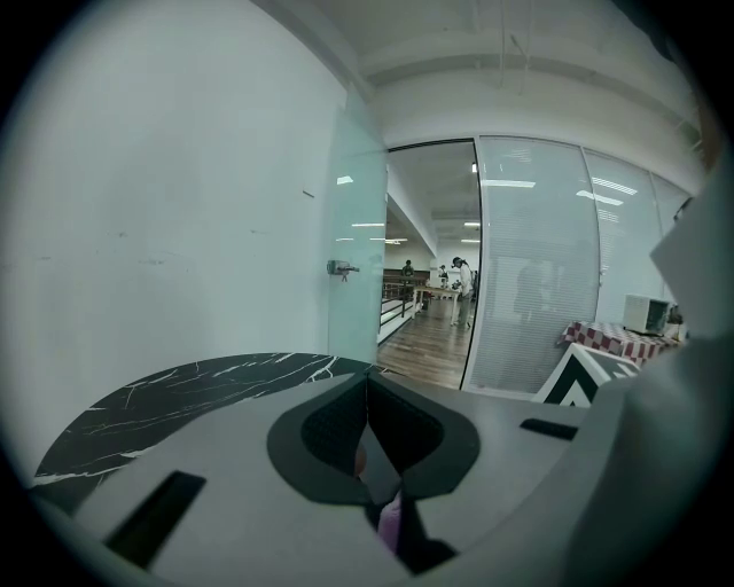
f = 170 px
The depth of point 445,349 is 2.48 metres.
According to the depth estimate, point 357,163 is 1.17 metres from the camera.
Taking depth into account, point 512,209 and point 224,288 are 1.99 metres apart.
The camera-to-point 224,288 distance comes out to 0.56 metres.
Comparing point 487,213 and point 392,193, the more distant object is point 392,193.
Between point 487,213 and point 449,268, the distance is 2.51 metres.
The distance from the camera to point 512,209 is 1.13 metres.
